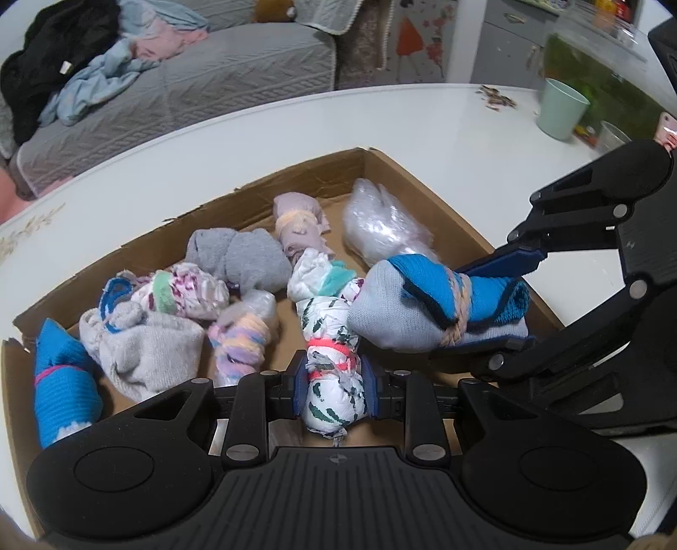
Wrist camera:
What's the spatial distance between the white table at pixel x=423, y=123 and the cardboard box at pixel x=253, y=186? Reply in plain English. Straight line: 241 mm.
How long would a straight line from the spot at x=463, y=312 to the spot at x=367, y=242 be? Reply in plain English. approx 80 mm
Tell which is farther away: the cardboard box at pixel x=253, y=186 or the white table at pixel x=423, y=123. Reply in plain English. The white table, by depth.
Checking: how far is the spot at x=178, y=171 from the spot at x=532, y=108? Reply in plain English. They're about 536 mm apart.
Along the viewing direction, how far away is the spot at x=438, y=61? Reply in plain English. It's about 1123 mm away.
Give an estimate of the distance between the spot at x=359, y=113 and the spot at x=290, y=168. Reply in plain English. About 192 mm, straight-line.
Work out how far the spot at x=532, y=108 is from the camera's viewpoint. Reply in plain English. Around 396 mm.
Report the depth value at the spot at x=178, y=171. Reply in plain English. Maybe 274 mm.
